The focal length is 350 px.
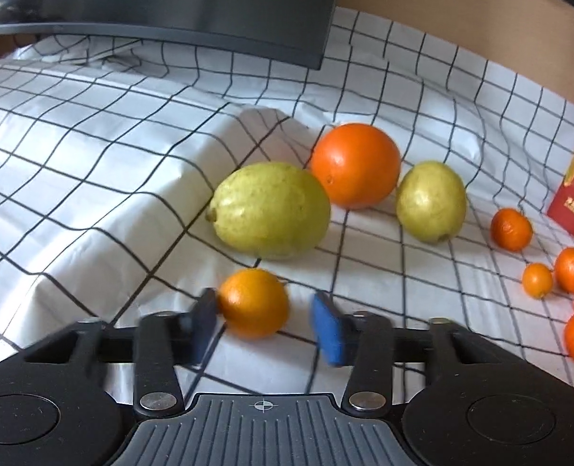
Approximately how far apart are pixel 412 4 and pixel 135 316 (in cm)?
47.4

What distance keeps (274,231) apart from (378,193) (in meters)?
0.11

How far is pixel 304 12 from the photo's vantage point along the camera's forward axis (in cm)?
29.6

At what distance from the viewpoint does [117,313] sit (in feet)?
0.53

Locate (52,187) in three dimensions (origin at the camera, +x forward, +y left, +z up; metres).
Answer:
(0.214, 0.168, 0.031)

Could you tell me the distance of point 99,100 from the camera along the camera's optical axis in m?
0.28

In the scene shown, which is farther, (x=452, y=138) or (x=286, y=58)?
(x=452, y=138)

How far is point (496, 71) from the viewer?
0.39m

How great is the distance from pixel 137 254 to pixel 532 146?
1.722 ft

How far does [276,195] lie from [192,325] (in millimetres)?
111

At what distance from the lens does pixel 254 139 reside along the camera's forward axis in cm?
30.0

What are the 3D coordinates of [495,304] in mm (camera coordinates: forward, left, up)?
(237, -161, -57)

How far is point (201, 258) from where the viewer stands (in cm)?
20.7

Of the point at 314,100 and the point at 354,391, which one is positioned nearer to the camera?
the point at 354,391

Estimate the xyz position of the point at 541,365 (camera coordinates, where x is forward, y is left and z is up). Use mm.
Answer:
(191, -182, -96)

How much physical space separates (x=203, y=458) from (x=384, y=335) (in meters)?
0.06

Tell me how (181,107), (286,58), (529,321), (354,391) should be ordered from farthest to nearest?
(286,58) > (181,107) > (529,321) > (354,391)

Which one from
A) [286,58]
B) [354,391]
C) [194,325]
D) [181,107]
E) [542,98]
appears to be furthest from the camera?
[542,98]

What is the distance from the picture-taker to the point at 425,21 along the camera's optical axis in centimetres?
38.6

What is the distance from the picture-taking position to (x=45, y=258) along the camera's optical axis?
0.17 m

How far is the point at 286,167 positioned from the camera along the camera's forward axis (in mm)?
204

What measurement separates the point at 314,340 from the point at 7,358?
148mm
